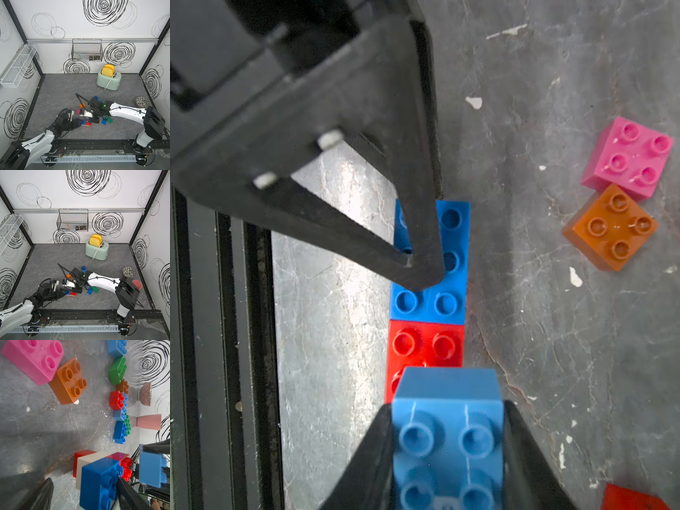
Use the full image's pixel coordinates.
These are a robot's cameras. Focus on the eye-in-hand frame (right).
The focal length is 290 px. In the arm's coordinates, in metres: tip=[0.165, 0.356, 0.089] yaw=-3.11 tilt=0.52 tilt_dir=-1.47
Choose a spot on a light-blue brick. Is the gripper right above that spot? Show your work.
Light-blue brick: at (448, 424)
Spot straight below the gripper: (448, 416)
Gap right in the picture ≈ 0.001 m
Gap up in the picture ≈ 0.006 m (measured in the arm's xy plane; from this camera angle, the point appears below the landing spot)
Picture right, in the arm's axes = (cos(yaw), sin(yaw)) = (cos(-3.11), sin(-3.11)) = (-1.000, -0.032)
Picture up, in the arm's axes = (-sin(yaw), cos(yaw)) = (0.032, -1.000)
Move = gap right * picture right + gap up * picture up = 0.001 * (-1.000, -0.032) + 0.006 * (0.032, -1.000) = (-0.001, -0.006) m
Goal = tip + move = (0.165, 0.356) + (-0.001, -0.006) = (0.164, 0.350) m
Distance to move = sqrt((-0.001)^2 + (-0.006)^2) = 0.006 m
Lined up (within 0.02 m)? 0.006 < 0.02, so yes
